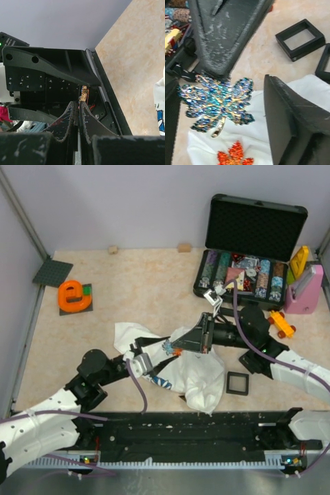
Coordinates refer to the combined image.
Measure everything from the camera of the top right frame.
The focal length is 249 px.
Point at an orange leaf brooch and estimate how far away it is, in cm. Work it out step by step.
Location: (235, 163)
Edge pixels: (217, 156), (252, 163)
Span in the image = √((252 − 217)² + (163 − 156)²) = 36 px
True span ≈ 4.5 cm
Depth = focal length × true span / span in the image = 249 × 4.5 / 36 = 31.1 cm
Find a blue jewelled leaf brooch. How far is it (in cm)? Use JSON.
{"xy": [219, 100], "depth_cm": 13.1}
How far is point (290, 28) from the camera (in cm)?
48.7
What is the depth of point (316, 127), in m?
0.07
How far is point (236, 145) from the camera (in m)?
0.32
